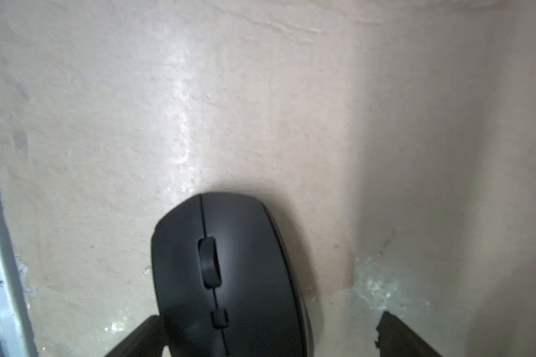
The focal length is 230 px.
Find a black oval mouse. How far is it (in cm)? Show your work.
Position in the image: (231, 305)
Endpoints: (165, 322), (297, 286)
Size in the image = √((297 − 165)² + (322 − 286)²) = 137 px
Actual size ≈ 5.4 cm
Distance = focal length × actual size ÷ size in the image = 230 × 5.4 ÷ 137 = 9.1 cm
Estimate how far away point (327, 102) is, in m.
0.097
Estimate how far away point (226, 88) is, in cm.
9.6
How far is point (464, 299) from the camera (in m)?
0.116
